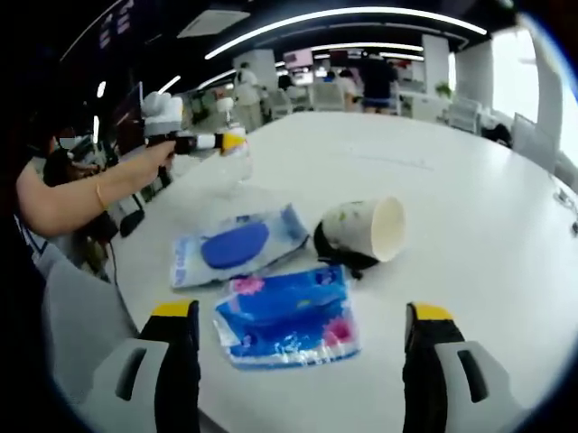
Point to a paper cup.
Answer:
[366,230]

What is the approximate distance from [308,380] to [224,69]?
561.5 centimetres

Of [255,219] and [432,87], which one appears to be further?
[432,87]

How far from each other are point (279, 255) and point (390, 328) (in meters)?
0.154

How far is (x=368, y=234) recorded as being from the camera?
169 millimetres

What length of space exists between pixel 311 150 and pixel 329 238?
14.44 inches

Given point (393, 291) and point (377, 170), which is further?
point (377, 170)

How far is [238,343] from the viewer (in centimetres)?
15.5

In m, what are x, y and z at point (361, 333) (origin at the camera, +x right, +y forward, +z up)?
(0.063, 0.159, -0.113)

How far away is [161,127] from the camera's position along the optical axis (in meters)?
0.210

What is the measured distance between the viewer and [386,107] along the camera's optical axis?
6.823ft

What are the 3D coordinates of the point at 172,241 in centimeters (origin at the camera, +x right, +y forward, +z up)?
(-24.1, 31.2, -4.2)

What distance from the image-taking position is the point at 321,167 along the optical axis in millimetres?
429

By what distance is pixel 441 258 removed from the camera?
200 mm

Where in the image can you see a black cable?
[336, 254]

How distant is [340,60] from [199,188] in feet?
10.549

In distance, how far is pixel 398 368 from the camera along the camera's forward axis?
4.73 inches

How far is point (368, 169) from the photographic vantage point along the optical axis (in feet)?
1.294

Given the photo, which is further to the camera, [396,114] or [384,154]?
[396,114]
